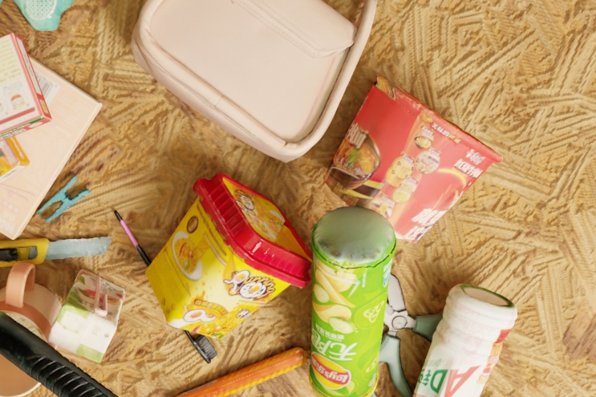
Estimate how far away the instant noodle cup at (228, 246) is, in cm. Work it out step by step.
Edges: (154, 295), (285, 215)
Physical size ≈ 14.4 cm
Apparent size = sqrt((285 - 154)^2 + (295 - 215)^2) = 153 px
Focal length ≈ 740 px
Distance = focal length * physical size / apparent size = 740 * 14.4 / 153 = 69.6 cm
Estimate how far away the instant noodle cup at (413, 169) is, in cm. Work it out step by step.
Edges: (377, 77), (501, 159)
Physical size ≈ 13.8 cm
Apparent size = sqrt((501 - 377)^2 + (159 - 77)^2) = 149 px
Distance = focal length * physical size / apparent size = 740 * 13.8 / 149 = 68.5 cm
